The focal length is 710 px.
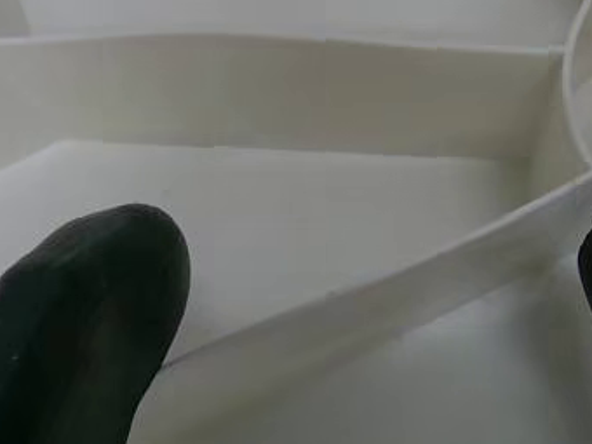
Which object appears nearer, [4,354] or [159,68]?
[4,354]

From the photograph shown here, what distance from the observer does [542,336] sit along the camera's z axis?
108mm

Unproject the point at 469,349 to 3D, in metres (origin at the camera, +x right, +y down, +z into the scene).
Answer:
(0.026, 0.019, 0.108)

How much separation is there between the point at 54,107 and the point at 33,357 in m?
0.08

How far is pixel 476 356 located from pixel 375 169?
0.126 ft

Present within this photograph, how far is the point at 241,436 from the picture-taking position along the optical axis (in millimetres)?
108

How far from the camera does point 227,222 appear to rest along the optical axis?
4.89 inches

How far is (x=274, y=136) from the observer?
0.14 metres

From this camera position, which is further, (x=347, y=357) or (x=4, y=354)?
(x=347, y=357)

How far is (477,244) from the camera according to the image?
0.10m

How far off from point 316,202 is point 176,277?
0.03m

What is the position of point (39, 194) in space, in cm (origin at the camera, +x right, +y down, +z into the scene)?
(-4.9, -0.5, 13.7)

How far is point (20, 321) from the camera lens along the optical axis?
6.4 centimetres

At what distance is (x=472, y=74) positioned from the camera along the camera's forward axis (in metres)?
0.12

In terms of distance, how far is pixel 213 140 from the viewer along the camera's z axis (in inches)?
5.39

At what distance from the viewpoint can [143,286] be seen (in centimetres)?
9.0

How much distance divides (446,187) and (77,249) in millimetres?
67

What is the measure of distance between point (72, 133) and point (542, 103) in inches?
3.62

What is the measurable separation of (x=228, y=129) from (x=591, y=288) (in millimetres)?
73

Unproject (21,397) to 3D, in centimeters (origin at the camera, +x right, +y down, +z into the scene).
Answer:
(-2.4, 1.5, 6.3)

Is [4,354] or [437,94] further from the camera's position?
[437,94]
